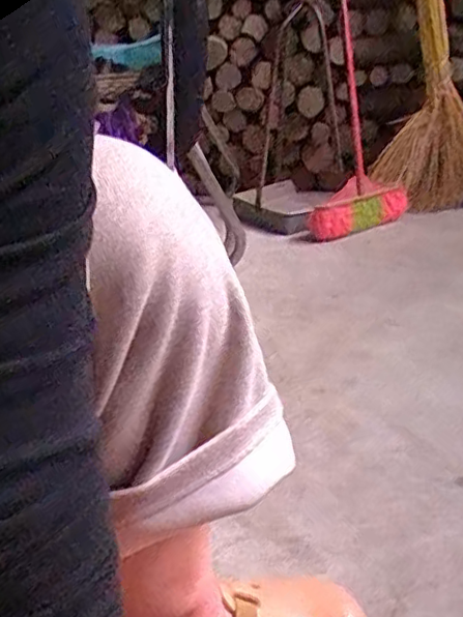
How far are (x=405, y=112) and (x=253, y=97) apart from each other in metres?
0.410

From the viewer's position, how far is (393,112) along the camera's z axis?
5.406 ft

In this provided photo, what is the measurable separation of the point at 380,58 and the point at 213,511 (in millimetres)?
1530

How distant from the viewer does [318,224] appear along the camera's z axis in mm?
1503

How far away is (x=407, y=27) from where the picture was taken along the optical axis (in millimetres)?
1484

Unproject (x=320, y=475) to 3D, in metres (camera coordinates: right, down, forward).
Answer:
(0.115, 0.215, 0.801)

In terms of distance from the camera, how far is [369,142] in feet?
5.588

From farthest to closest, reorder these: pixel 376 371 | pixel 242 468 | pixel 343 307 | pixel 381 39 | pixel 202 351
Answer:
pixel 381 39 → pixel 343 307 → pixel 376 371 → pixel 242 468 → pixel 202 351

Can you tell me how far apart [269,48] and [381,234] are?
0.528m

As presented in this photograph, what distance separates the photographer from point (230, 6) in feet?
4.982

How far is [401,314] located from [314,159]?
2.187 feet

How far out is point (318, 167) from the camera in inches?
66.33

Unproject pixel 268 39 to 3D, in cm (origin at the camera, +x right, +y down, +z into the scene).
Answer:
(9.0, -65.0, 149.1)

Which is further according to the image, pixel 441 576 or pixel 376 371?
pixel 376 371

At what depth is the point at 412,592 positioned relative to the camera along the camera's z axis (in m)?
0.643

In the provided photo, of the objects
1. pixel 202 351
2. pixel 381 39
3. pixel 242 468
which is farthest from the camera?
pixel 381 39

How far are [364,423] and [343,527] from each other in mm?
193

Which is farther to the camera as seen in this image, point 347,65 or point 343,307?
point 347,65

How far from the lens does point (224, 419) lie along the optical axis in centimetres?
35.2

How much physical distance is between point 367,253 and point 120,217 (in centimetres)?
120.4

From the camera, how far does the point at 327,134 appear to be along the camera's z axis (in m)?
1.607

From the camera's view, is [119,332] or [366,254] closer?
[119,332]

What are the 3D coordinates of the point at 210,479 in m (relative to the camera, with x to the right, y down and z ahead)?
(-0.011, 0.095, 0.349)
